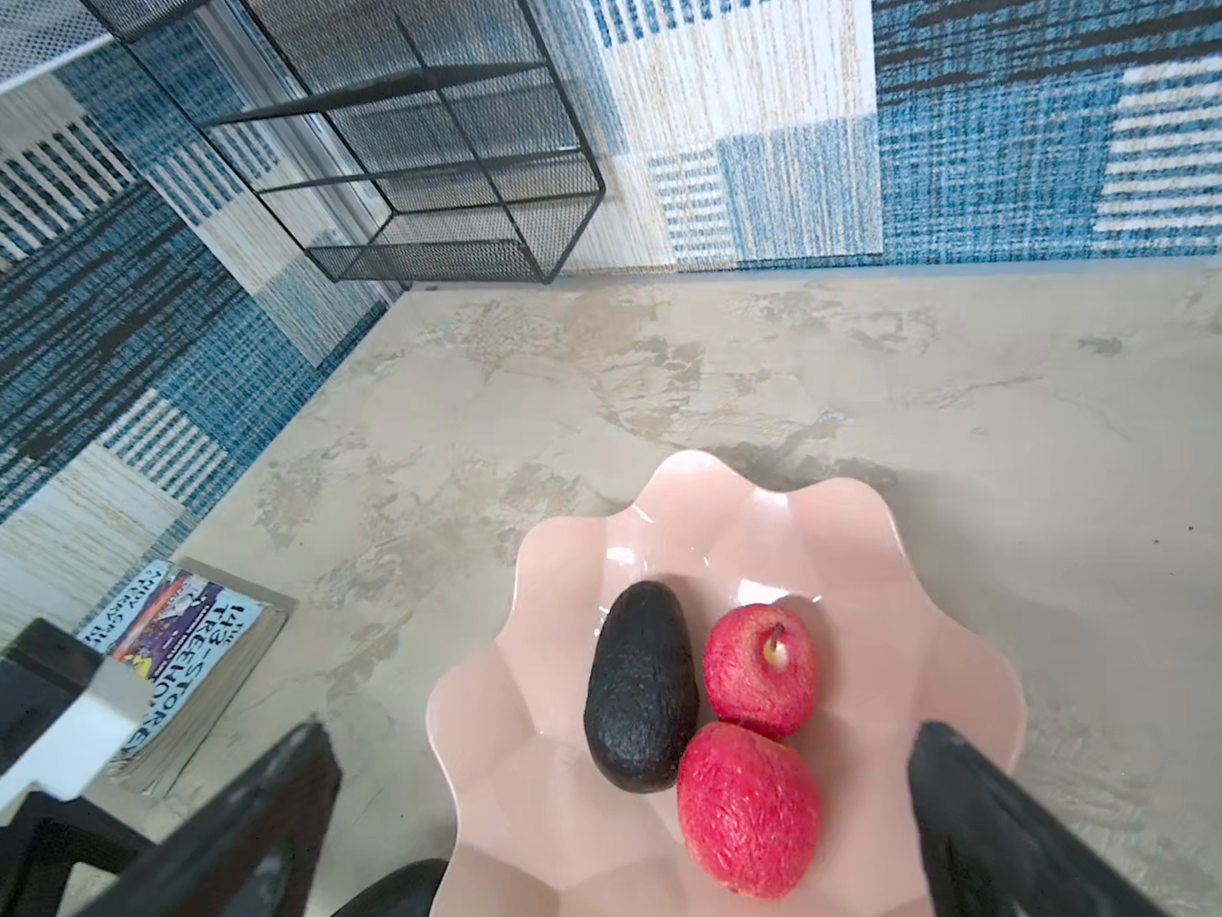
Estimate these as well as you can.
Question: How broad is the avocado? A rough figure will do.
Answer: 52 mm

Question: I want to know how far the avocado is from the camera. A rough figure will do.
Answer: 269 mm

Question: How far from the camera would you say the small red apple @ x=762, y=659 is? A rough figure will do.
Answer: 261 mm

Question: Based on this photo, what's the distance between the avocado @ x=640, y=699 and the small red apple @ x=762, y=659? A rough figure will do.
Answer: 58 mm

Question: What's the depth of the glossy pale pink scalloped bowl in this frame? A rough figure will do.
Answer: 264 mm

